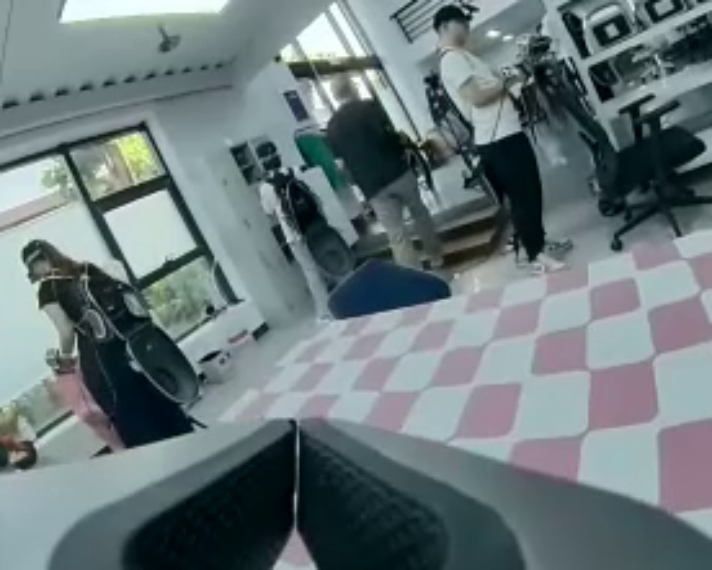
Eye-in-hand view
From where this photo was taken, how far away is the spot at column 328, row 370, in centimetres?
70.7 centimetres

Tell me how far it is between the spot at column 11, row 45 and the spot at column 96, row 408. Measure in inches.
95.5 inches

